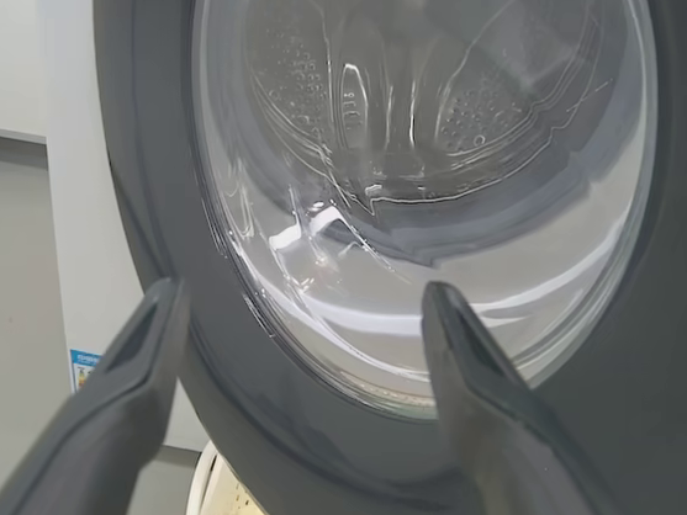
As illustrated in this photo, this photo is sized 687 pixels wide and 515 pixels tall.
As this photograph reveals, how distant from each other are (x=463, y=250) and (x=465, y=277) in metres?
0.022

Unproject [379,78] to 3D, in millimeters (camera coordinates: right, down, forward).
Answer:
(28, -139, 467)

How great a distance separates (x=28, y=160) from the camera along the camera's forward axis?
1.206 m

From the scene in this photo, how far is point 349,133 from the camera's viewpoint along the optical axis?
0.486m

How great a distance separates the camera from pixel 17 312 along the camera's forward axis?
2.675 feet

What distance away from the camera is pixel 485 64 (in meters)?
0.460

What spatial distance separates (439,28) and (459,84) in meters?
0.046

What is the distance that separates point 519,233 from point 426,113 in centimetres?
12.1

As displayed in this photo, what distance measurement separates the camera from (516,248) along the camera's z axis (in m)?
0.501

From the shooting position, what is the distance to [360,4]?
43.1cm

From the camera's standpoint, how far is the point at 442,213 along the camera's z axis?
1.667 feet

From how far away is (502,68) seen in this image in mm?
459

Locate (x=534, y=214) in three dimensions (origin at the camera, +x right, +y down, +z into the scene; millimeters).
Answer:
(148, -33, 483)

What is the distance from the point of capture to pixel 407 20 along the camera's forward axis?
0.443 meters

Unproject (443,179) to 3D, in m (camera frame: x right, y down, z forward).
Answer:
(0.082, -0.064, 0.507)
